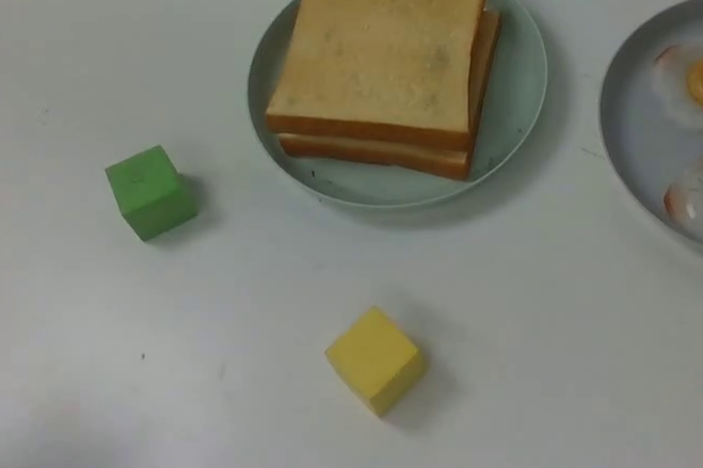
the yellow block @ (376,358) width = 44 mm
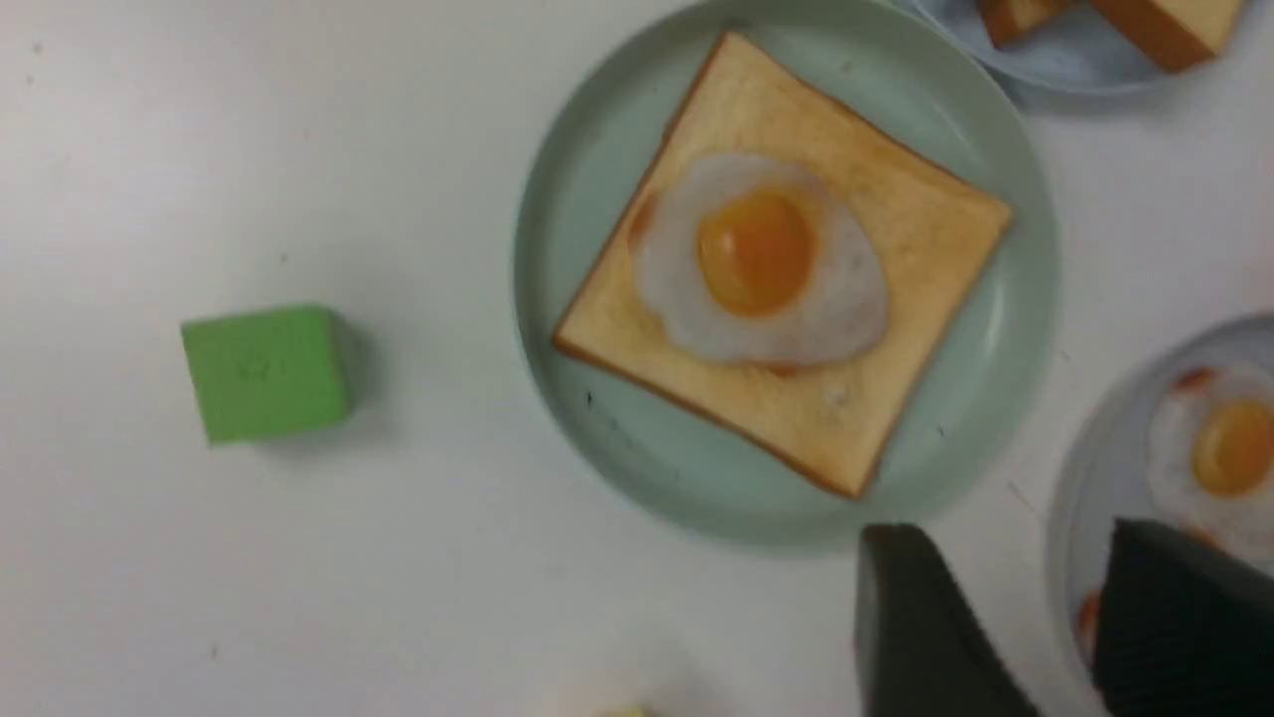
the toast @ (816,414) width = 111 mm
